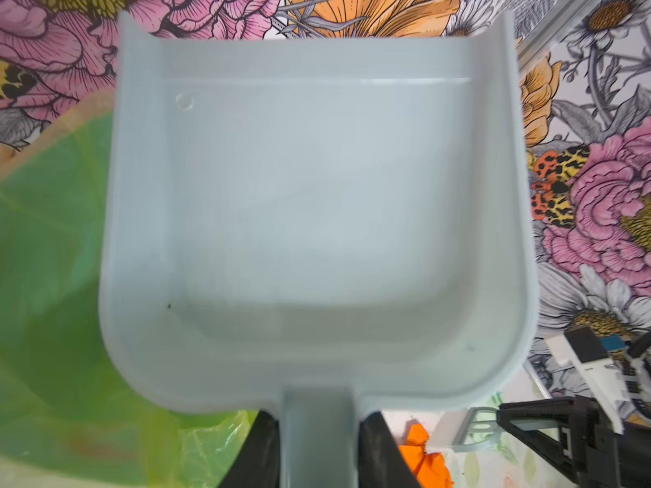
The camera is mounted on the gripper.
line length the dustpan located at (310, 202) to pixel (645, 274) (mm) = 736
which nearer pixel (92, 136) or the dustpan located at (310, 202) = dustpan located at (310, 202)
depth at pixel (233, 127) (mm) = 95
